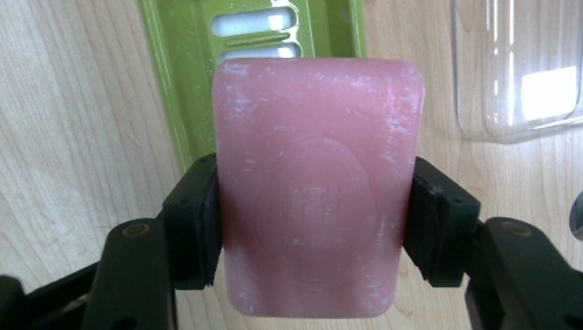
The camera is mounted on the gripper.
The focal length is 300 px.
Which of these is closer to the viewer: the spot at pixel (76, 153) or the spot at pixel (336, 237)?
spot at pixel (336, 237)
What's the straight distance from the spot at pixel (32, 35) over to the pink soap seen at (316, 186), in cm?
16.5
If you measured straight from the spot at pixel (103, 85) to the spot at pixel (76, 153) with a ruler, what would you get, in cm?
3.9
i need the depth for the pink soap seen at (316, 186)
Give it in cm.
7.3
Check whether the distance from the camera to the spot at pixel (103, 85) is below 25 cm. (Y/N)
Y
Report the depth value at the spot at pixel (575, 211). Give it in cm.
22.6
